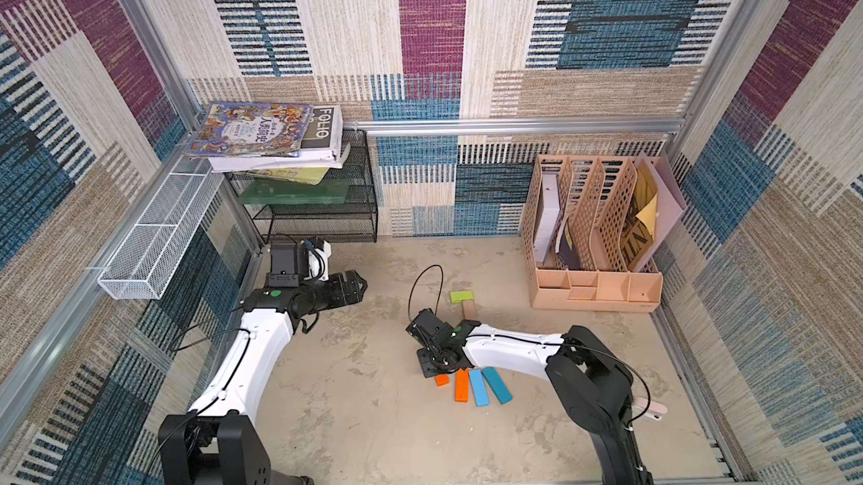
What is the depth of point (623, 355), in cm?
97.5
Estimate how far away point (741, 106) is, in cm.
81.0
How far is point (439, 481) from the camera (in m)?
0.802
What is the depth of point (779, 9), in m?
0.722
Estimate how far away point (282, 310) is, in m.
0.573
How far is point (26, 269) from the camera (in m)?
0.549
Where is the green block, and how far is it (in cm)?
(457, 296), 108.8 cm
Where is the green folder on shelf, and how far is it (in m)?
(259, 191), 1.012 m
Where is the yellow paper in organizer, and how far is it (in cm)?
(648, 215), 91.8 cm
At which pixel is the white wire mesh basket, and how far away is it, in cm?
(146, 263), 72.0 cm
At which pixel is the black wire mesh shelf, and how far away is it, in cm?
(347, 221), 121.4 cm
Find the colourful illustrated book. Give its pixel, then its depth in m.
(255, 130), 0.826 m
